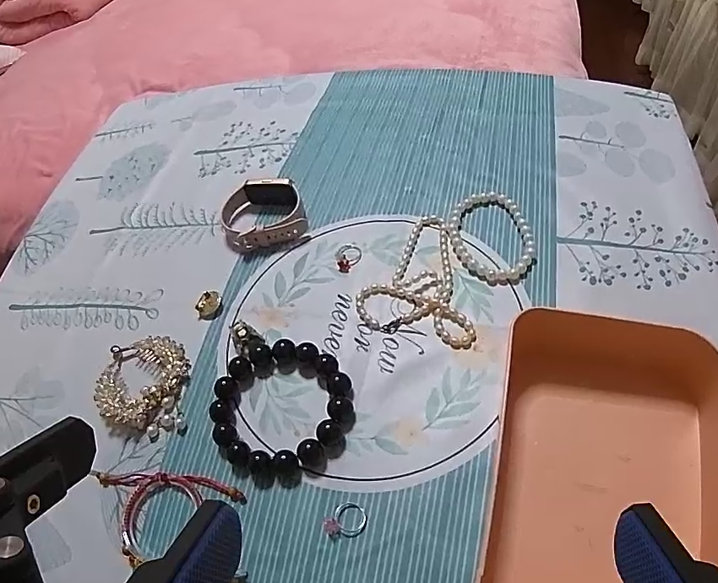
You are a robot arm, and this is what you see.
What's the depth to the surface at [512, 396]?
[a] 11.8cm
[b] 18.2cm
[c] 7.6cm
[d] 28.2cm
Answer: [d]
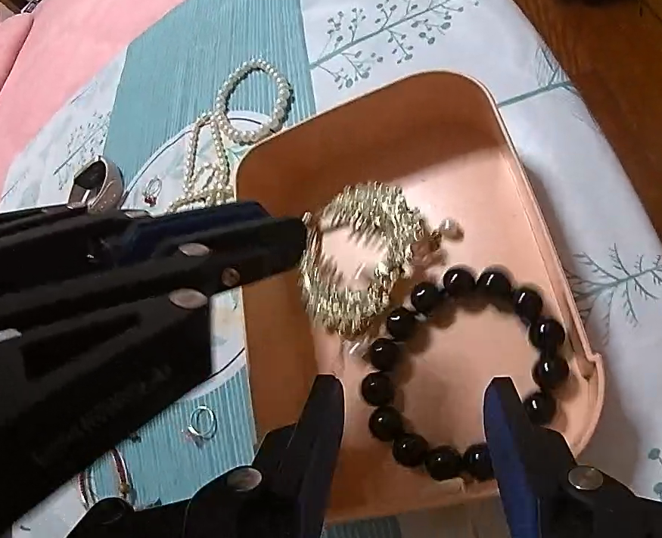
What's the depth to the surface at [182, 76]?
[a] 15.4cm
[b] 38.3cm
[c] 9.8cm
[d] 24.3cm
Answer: [b]
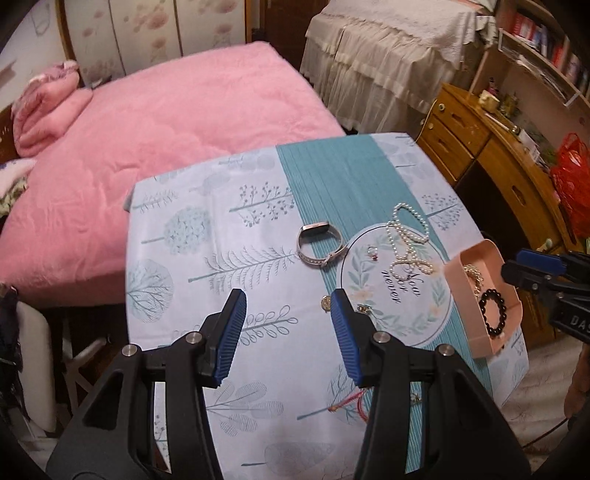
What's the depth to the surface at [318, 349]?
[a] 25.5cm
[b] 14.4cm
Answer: [a]
